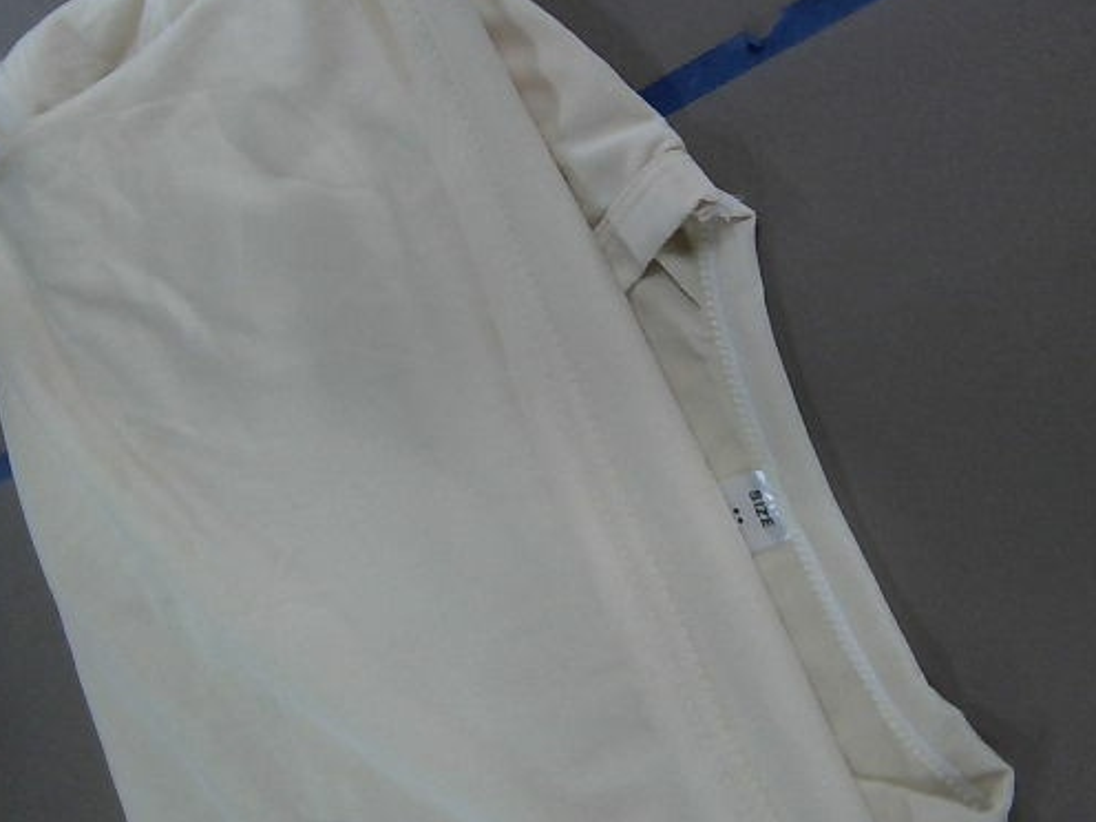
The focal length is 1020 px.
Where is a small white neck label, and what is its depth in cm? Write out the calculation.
Pixel: (747, 493)
Edge pixels: (740, 477), (774, 544)
Span in pixels = √((774 − 740)² + (544 − 477)²) = 75 px
Physical span ≈ 1.9 cm
Depth = focal length × physical span / span in pixels = 1020 × 1.9 / 75 = 25.8 cm
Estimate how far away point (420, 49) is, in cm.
28.8
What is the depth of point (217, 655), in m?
0.34
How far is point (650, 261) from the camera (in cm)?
27.5
